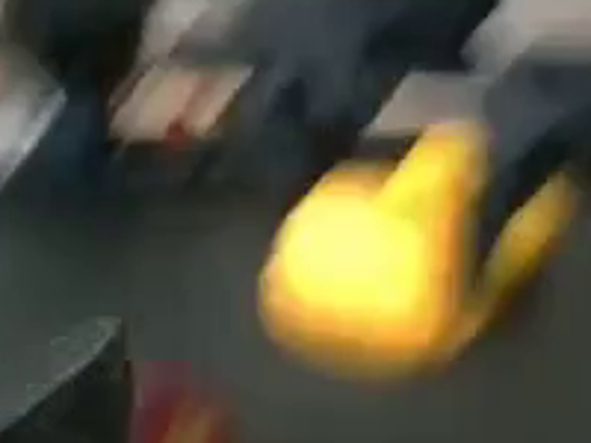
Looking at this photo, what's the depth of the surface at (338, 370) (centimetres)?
49.5 centimetres

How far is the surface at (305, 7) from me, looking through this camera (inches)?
11.8 inches

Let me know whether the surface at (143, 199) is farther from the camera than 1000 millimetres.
Nope

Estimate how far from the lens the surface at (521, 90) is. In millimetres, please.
313 millimetres

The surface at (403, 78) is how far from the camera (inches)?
13.8 inches

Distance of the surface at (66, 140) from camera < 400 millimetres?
Nope

